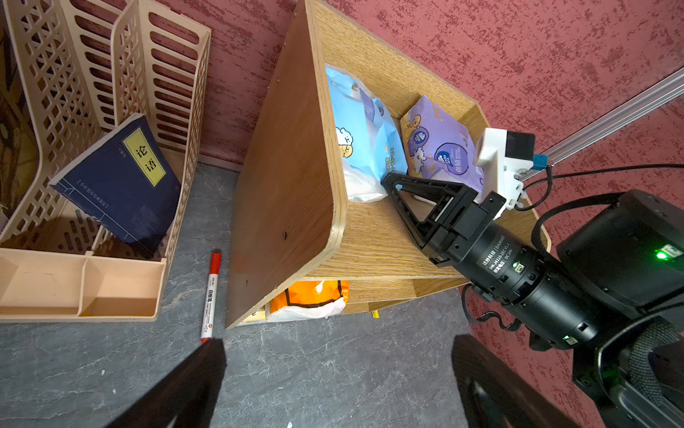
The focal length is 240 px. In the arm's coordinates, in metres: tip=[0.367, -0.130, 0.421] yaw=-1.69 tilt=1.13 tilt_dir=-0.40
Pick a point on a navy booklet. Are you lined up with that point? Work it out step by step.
Navy booklet: pixel (122, 177)
Where the gripper would land if lowered straight down: (210, 373)
Offset right in the picture ≈ -0.186 m
Offset up in the picture ≈ 0.213 m
Picture right, in the arm's axes = (cos(yaw), sin(yaw)) = (cos(-1.69), sin(-1.69)) = (-0.119, -0.993)
Picture up, in the arm's axes = (-sin(yaw), cos(yaw)) = (0.993, -0.119)
Move = offset right × picture right + offset up × picture up = -0.186 × (-0.119, -0.993) + 0.213 × (0.993, -0.119) = (0.234, 0.159) m
New position = tip + move = (0.367, -0.130) + (0.234, 0.159) = (0.601, 0.029) m
Distance to move = √(0.234² + 0.159²) = 0.283 m
Lined up (within 0.02 m)? 0.283 ≥ 0.02, so no
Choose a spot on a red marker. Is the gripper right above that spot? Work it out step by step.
Red marker: pixel (211, 292)
Where the gripper would land if lowered straight down: (210, 373)
Offset right in the picture ≈ -0.031 m
Offset up in the picture ≈ 0.114 m
Picture right, in the arm's axes = (cos(yaw), sin(yaw)) = (cos(-1.69), sin(-1.69)) = (-0.119, -0.993)
Picture up, in the arm's axes = (-sin(yaw), cos(yaw)) = (0.993, -0.119)
Move = offset right × picture right + offset up × picture up = -0.031 × (-0.119, -0.993) + 0.114 × (0.993, -0.119) = (0.117, 0.017) m
New position = tip + move = (0.367, -0.130) + (0.117, 0.017) = (0.484, -0.113) m
Distance to move = √(0.117² + 0.017²) = 0.118 m
Lined up (within 0.02 m)? 0.118 ≥ 0.02, so no
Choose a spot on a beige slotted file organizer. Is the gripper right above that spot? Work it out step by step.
Beige slotted file organizer: pixel (122, 292)
Where the gripper would land if lowered straight down: (210, 373)
Offset right in the picture ≈ -0.154 m
Offset up in the picture ≈ 0.098 m
Picture right, in the arm's axes = (cos(yaw), sin(yaw)) = (cos(-1.69), sin(-1.69)) = (-0.119, -0.993)
Picture up, in the arm's axes = (-sin(yaw), cos(yaw)) = (0.993, -0.119)
Move = offset right × picture right + offset up × picture up = -0.154 × (-0.119, -0.993) + 0.098 × (0.993, -0.119) = (0.116, 0.141) m
New position = tip + move = (0.367, -0.130) + (0.116, 0.141) = (0.483, 0.011) m
Distance to move = √(0.116² + 0.141²) = 0.183 m
Lined up (within 0.02 m)? 0.183 ≥ 0.02, so no
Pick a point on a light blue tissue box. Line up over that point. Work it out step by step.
Light blue tissue box: pixel (364, 133)
Where the gripper would land if lowered straight down: (210, 373)
Offset right in the picture ≈ 0.054 m
Offset up in the picture ≈ 0.191 m
Picture right, in the arm's axes = (cos(yaw), sin(yaw)) = (cos(-1.69), sin(-1.69)) = (-0.119, -0.993)
Picture up, in the arm's axes = (-sin(yaw), cos(yaw)) = (0.993, -0.119)
Move = offset right × picture right + offset up × picture up = 0.054 × (-0.119, -0.993) + 0.191 × (0.993, -0.119) = (0.183, -0.076) m
New position = tip + move = (0.367, -0.130) + (0.183, -0.076) = (0.550, -0.206) m
Distance to move = √(0.183² + (-0.076)²) = 0.198 m
Lined up before the move (within 0.02 m)? 0.198 ≥ 0.02, so no
